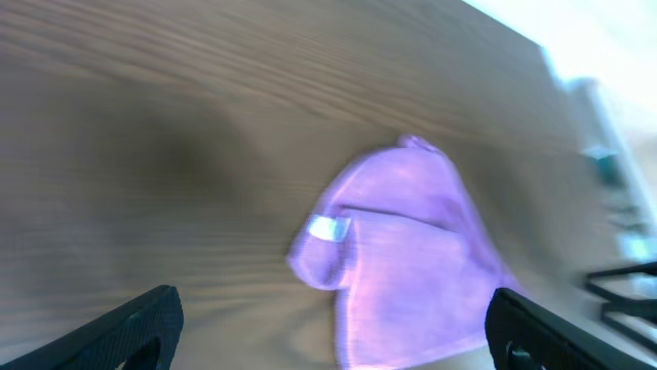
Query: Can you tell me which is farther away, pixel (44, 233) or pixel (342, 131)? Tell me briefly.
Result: Of pixel (44, 233) and pixel (342, 131), the more remote from the camera is pixel (342, 131).
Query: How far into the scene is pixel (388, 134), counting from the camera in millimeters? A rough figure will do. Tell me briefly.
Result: Along the camera's viewing axis, pixel (388, 134) is 436 millimeters out.
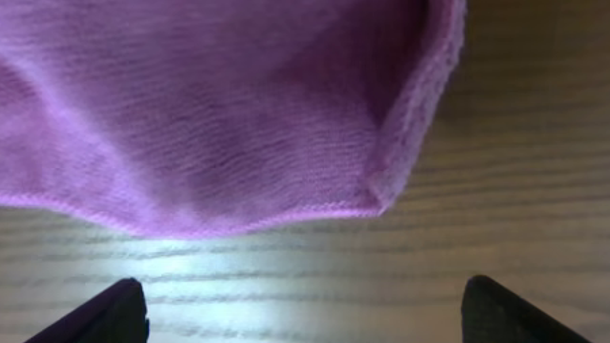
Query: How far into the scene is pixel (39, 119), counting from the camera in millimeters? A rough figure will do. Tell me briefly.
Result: Along the camera's viewing axis, pixel (39, 119) is 127 millimeters out.
